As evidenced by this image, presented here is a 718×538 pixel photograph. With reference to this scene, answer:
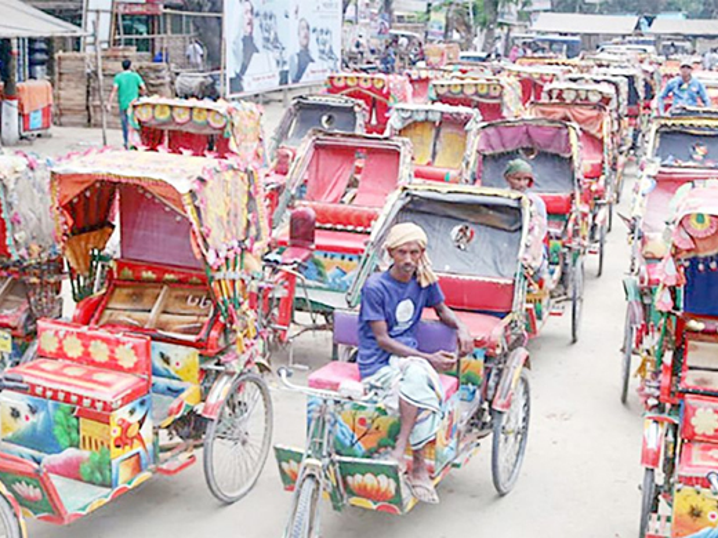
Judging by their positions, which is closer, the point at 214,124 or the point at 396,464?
the point at 396,464

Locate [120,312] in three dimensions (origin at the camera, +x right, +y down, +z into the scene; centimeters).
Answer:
(-150, 27, 731)

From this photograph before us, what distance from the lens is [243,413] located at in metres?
7.03

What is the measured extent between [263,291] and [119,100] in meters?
13.6

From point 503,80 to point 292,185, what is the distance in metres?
8.50

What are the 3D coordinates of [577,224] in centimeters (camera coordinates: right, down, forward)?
(208, -43, 1118)

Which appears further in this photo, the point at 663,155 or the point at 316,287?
the point at 663,155

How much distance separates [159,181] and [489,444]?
304 cm

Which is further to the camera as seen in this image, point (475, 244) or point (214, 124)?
point (214, 124)

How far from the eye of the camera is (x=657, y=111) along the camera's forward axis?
61.5ft

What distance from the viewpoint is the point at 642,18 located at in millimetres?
64520

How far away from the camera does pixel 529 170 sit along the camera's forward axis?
30.9ft

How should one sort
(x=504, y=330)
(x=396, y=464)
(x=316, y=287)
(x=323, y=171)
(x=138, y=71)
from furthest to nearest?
1. (x=138, y=71)
2. (x=323, y=171)
3. (x=316, y=287)
4. (x=504, y=330)
5. (x=396, y=464)

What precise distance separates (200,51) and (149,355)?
83.0 feet

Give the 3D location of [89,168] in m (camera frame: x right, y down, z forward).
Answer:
(-1.56, -0.58, 6.69)

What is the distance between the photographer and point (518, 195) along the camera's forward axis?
793cm

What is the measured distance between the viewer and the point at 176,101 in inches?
516

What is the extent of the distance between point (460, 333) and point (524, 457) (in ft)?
5.63

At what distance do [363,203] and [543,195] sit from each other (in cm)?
175

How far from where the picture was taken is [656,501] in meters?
6.14

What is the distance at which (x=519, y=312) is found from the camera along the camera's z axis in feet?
24.1

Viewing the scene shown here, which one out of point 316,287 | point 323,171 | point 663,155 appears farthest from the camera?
point 663,155

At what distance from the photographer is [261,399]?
7.24 metres
